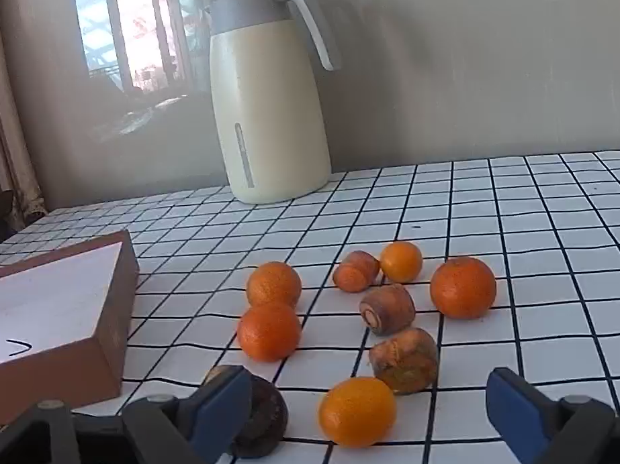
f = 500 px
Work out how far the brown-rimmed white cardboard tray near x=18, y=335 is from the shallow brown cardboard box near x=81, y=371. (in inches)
6.9 in
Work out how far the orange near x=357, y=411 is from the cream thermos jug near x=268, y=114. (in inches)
17.0 in
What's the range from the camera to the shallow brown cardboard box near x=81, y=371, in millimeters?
275 mm
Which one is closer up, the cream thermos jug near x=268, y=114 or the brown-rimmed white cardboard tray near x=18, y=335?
The brown-rimmed white cardboard tray
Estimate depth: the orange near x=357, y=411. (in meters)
0.222 m
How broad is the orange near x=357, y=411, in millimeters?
36 mm
